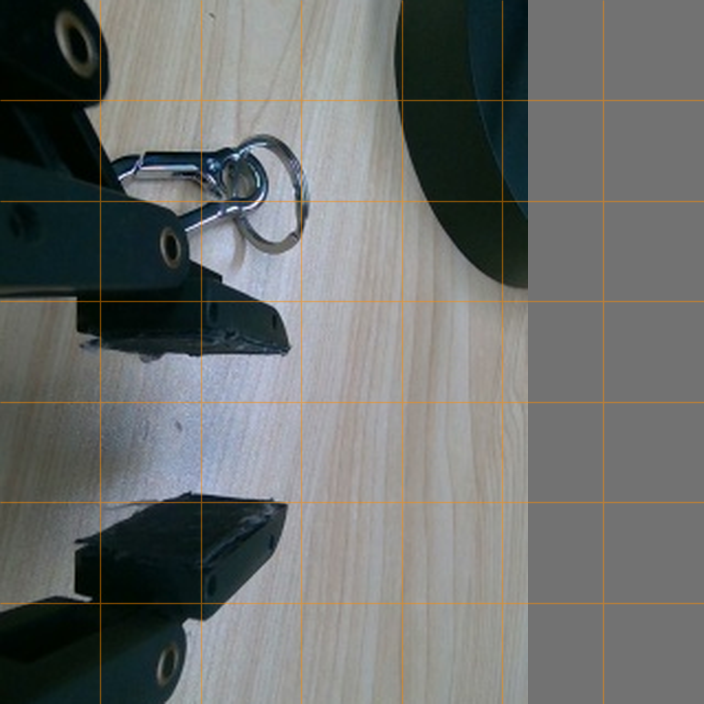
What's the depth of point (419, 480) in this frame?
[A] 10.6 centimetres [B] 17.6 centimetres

B

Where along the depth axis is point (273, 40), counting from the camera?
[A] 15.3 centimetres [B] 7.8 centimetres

A

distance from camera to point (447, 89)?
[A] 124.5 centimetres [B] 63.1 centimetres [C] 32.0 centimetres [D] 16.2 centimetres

D

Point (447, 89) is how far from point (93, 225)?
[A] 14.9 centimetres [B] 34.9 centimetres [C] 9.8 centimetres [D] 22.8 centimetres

A

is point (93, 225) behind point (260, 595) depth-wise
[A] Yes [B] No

B

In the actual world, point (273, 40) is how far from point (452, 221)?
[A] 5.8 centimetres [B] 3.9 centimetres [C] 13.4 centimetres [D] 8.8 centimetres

D

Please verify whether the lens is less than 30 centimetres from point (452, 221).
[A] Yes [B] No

A

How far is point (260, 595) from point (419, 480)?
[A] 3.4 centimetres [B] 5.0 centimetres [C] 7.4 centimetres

C

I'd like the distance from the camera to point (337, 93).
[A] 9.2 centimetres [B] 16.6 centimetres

B

